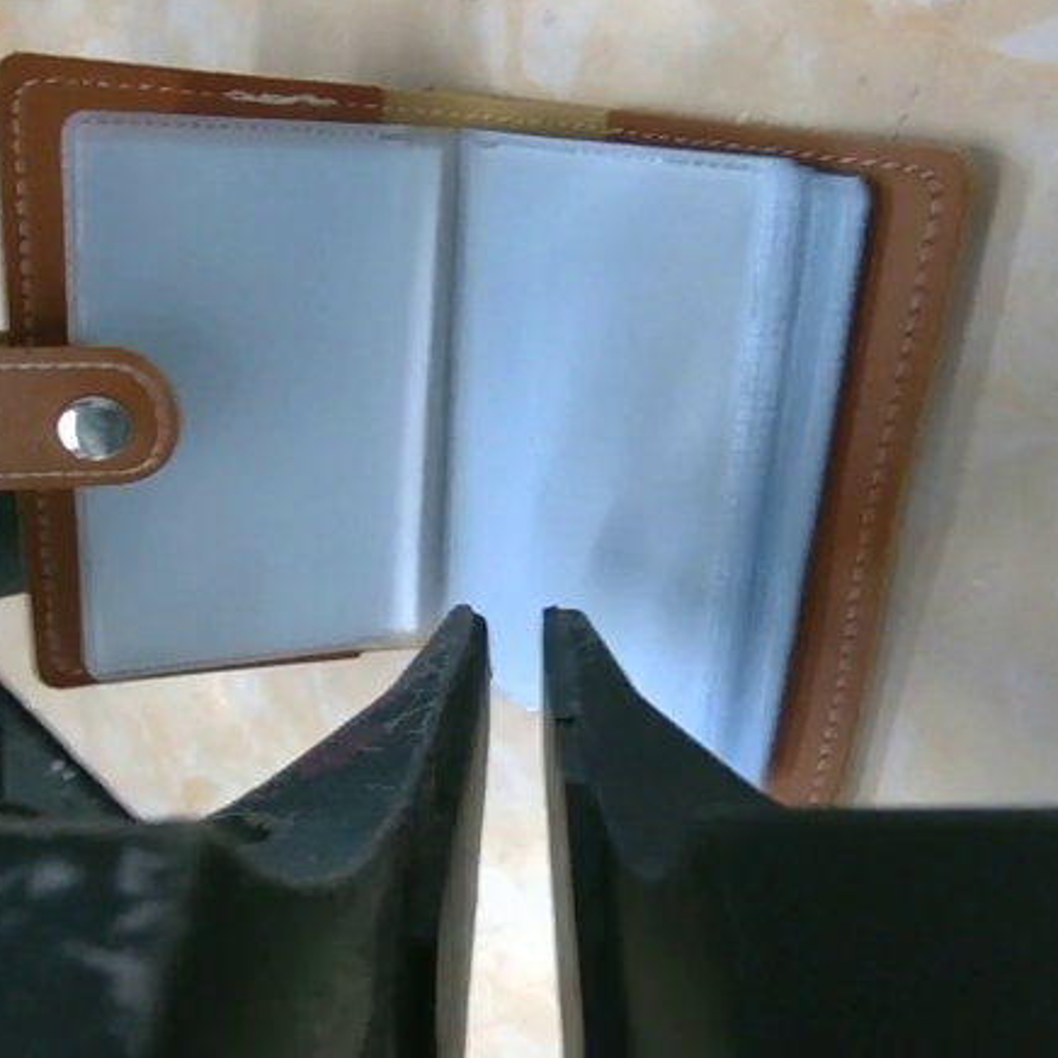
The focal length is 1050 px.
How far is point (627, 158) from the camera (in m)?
0.147
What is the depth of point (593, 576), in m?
0.166
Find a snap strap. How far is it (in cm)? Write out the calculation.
Pixel: (40, 413)
Opposite edges: (41, 348), (41, 488)
Span in the image = 488 − 348 = 140 px
Real span ≈ 2.1 cm
Distance = focal length × real span / span in the image = 1050 × 2.1 / 140 = 15.8 cm
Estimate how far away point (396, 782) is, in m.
0.085
